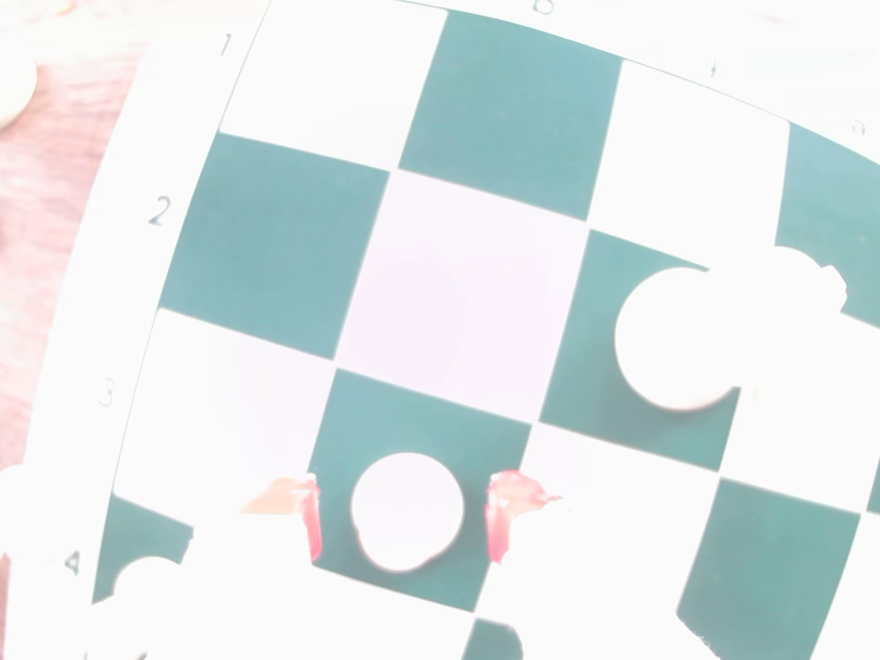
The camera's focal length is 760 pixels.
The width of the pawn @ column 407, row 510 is 20 millimeters.
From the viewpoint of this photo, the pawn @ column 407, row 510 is 128 millimeters away.
